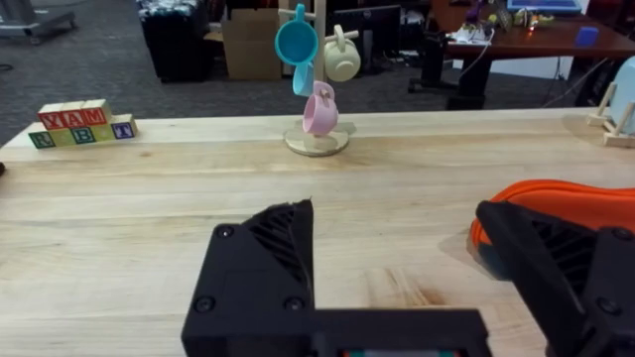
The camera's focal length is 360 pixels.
Check which of the bag at (566, 203) and pixel (69, 132) is farther from the camera. Pixel (69, 132)
How far is pixel (366, 94) from where the picture was taken? Measure in m. 2.89m
What's the 3D distance the bag at (566, 203) to pixel (168, 97)? Measure in m. 3.06m
Of pixel (367, 56) and pixel (501, 307), which one is farther from the camera? Pixel (367, 56)
Let me know the depth of pixel (168, 97). Measure in m. 2.94m
Find the distance between pixel (50, 21) and the camera. Measure in m. 4.37m
Give me the direct distance from pixel (366, 94) to pixel (50, 21). Measure in m. 4.10m
Distance of pixel (591, 160) from the lens? Measure in m. 0.53m
